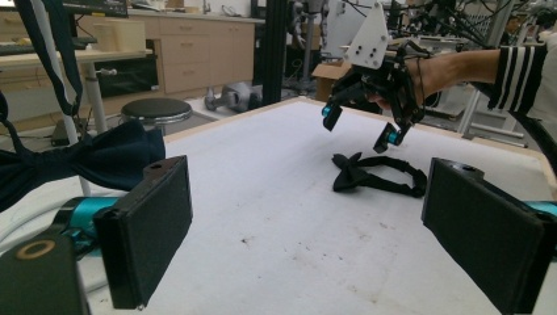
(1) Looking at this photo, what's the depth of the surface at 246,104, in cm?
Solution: about 253.0 centimetres
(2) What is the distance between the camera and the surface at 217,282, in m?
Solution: about 0.218 metres
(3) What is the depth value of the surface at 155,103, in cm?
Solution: about 141.1 centimetres
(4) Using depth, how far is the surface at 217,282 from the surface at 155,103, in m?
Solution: about 1.366 metres
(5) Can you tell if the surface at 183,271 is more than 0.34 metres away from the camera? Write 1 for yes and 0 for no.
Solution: 0
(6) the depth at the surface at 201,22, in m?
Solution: about 2.873 metres
